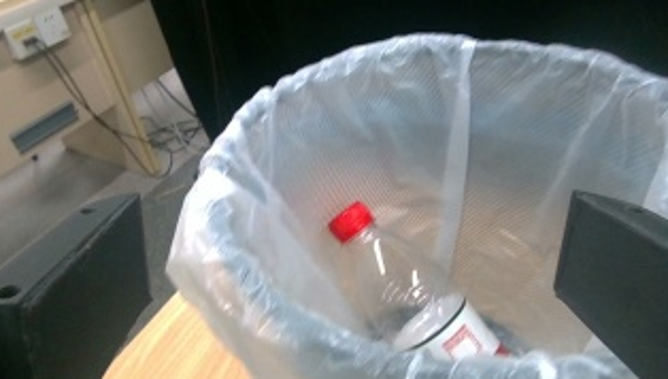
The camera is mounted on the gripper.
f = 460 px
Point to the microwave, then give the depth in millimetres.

not in the image

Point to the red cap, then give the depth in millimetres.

(352, 220), 329 mm

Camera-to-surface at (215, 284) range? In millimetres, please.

approx. 167 mm

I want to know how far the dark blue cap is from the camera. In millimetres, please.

no dark blue cap visible

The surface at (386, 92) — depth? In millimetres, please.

approx. 310 mm

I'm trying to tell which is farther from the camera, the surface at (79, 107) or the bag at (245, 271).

the surface at (79, 107)

